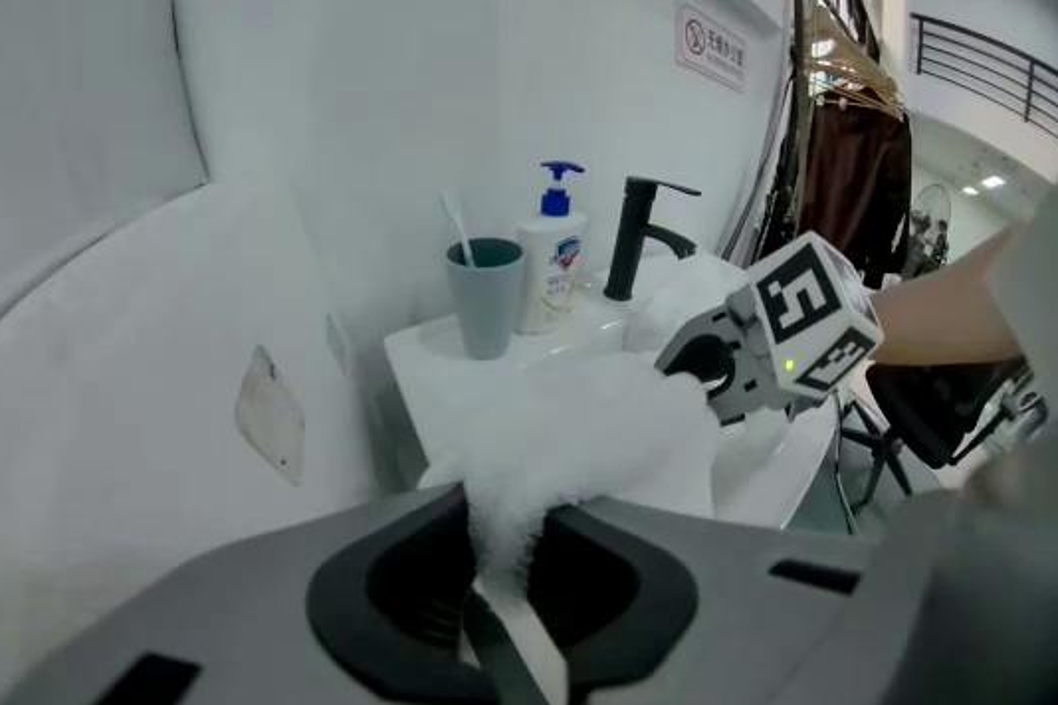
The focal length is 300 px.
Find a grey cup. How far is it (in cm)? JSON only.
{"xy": [484, 290], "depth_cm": 27.1}
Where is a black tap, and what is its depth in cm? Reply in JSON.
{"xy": [638, 195], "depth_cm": 34.2}
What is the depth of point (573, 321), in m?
0.399
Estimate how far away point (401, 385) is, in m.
0.314
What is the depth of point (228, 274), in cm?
12.1
